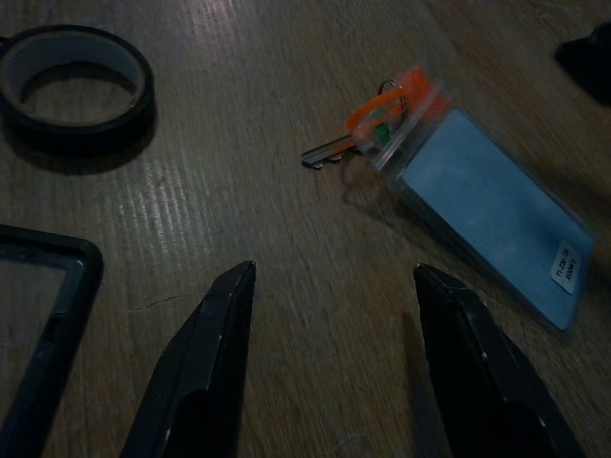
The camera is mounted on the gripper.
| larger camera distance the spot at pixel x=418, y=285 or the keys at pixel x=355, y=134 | The keys at pixel x=355, y=134 |
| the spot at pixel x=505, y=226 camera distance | 5.8 in |
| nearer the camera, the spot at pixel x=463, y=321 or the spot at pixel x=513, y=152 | The spot at pixel x=463, y=321 |
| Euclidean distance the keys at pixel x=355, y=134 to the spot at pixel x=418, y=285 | 2.5 in |
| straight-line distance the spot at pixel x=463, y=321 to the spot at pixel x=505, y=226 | 3.2 in |
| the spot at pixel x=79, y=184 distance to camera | 4.4 in |
